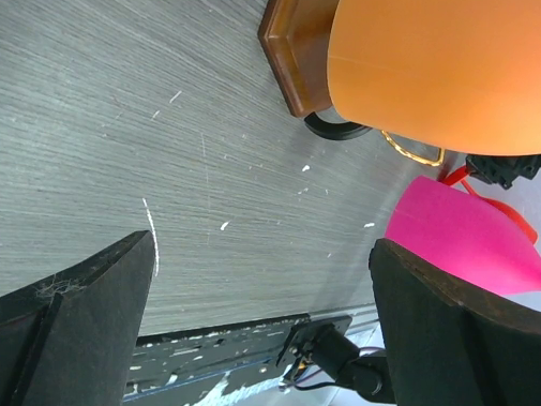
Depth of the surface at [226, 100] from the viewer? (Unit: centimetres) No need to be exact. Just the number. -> 30
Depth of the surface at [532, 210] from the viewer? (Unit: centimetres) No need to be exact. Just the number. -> 80
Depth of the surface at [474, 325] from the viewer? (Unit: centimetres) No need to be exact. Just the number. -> 8
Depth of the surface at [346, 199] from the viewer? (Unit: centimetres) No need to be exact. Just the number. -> 53
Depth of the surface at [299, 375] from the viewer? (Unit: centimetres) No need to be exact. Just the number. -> 69
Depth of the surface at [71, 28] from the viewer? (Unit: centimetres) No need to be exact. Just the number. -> 21
